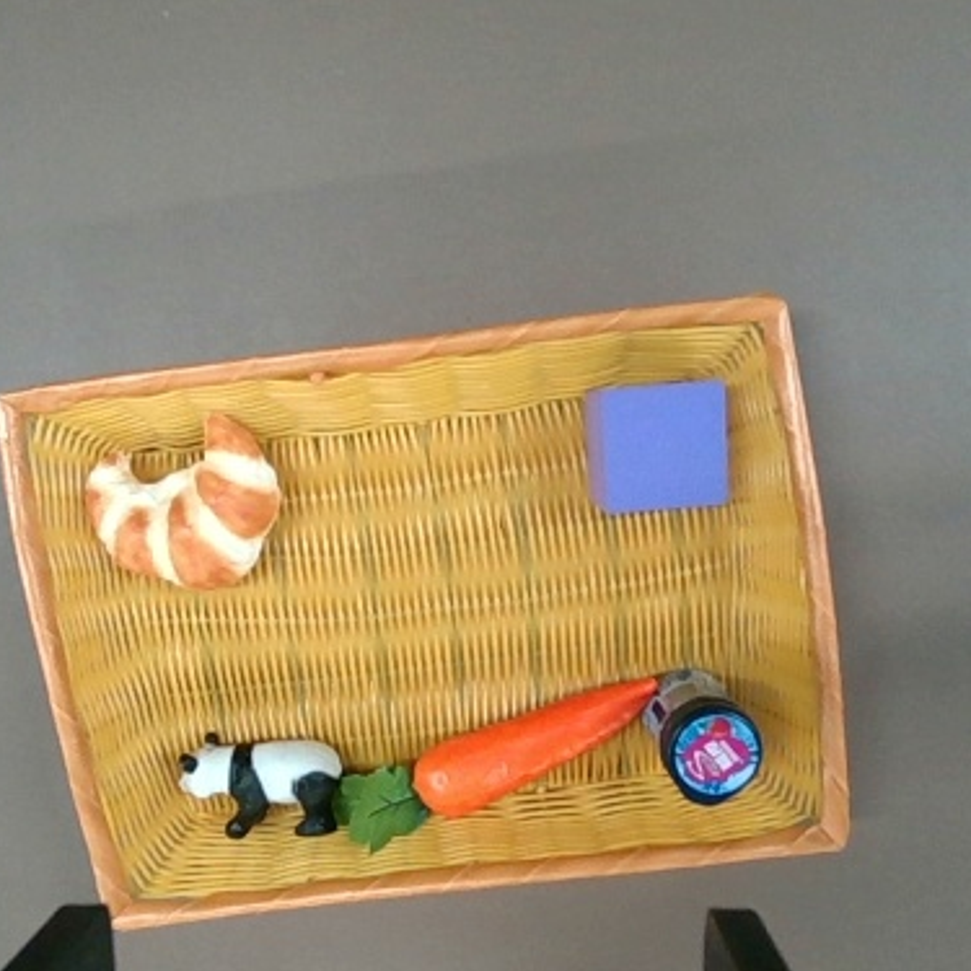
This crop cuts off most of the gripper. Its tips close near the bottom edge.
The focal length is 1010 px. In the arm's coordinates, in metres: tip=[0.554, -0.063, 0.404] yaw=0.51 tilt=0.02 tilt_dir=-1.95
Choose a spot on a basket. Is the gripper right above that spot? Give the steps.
Basket: pixel (444, 589)
Where the gripper would land: (463, 629)
Error right in the picture ≈ -0.011 m
Error up in the picture ≈ 0.023 m
Picture right, in the arm's axes = (cos(yaw), sin(yaw)) = (cos(0.51), sin(0.51)) = (0.873, 0.488)
Picture up, in the arm's axes = (-sin(yaw), cos(yaw)) = (-0.488, 0.873)
Move = error right * picture right + error up * picture up = -0.011 * (0.873, 0.488) + 0.023 * (-0.488, 0.873) = (-0.021, 0.015) m
New position = tip + move = (0.554, -0.063) + (-0.021, 0.015) = (0.533, -0.048) m
Distance to move = sqrt((-0.021)^2 + 0.015^2) = 0.026 m
Lined up (within 0.02 m)? 0.026 >= 0.02, so no
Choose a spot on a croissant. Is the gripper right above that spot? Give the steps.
Croissant: pixel (190, 526)
Where the gripper would land: (463, 629)
Error right in the picture ≈ -0.138 m
Error up in the picture ≈ 0.061 m
Picture right, in the arm's axes = (cos(yaw), sin(yaw)) = (cos(0.51), sin(0.51)) = (0.873, 0.488)
Picture up, in the arm's axes = (-sin(yaw), cos(yaw)) = (-0.488, 0.873)
Move = error right * picture right + error up * picture up = -0.138 * (0.873, 0.488) + 0.061 * (-0.488, 0.873) = (-0.150, -0.014) m
New position = tip + move = (0.554, -0.063) + (-0.150, -0.014) = (0.404, -0.077) m
Distance to move = sqrt((-0.150)^2 + (-0.014)^2) = 0.151 m
Lined up (within 0.02 m)? 0.151 >= 0.02, so no
